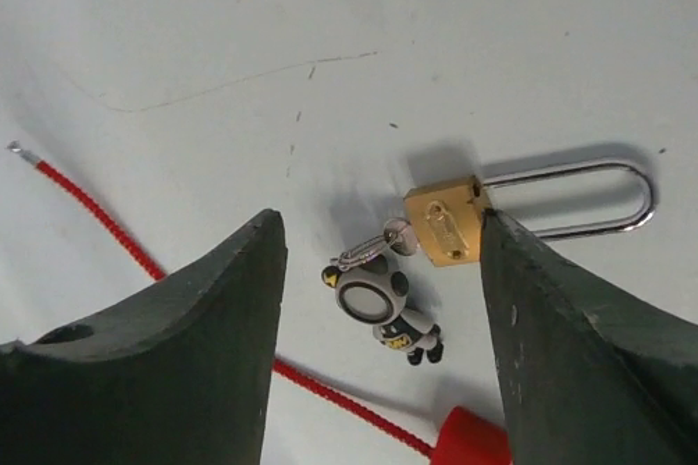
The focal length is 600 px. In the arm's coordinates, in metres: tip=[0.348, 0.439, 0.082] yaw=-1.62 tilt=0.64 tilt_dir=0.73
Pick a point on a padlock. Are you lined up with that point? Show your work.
Padlock: pixel (448, 205)
Where the gripper would land, going straight down: (471, 136)
Offset right in the image ≈ -0.002 m
Offset up in the image ≈ -0.022 m
Image right, in the arm's axes = (cos(yaw), sin(yaw)) = (cos(-1.62), sin(-1.62)) = (-0.049, -0.999)
Image up, in the arm's axes = (-sin(yaw), cos(yaw)) = (0.999, -0.049)
Move = offset right × image right + offset up × image up = -0.002 × (-0.049, -0.999) + (-0.022) × (0.999, -0.049) = (-0.022, 0.003) m
Target = tip + move = (0.348, 0.439) + (-0.022, 0.003) = (0.326, 0.442) m
Distance to move = √((-0.022)² + 0.003²) = 0.022 m
Lined up (within 0.02 m)? 0.022 ≥ 0.02, so no
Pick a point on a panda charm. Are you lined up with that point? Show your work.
Panda charm: pixel (370, 286)
Where the gripper would land, going straight down: (471, 136)
Offset right in the image ≈ -0.028 m
Offset up in the image ≈ -0.059 m
Image right, in the arm's axes = (cos(yaw), sin(yaw)) = (cos(-1.62), sin(-1.62)) = (-0.049, -0.999)
Image up, in the arm's axes = (-sin(yaw), cos(yaw)) = (0.999, -0.049)
Move = offset right × image right + offset up × image up = -0.028 × (-0.049, -0.999) + (-0.059) × (0.999, -0.049) = (-0.058, 0.031) m
Target = tip + move = (0.348, 0.439) + (-0.058, 0.031) = (0.290, 0.470) m
Distance to move = √((-0.058)² + 0.031²) = 0.066 m
Lined up (within 0.02 m)? 0.066 ≥ 0.02, so no
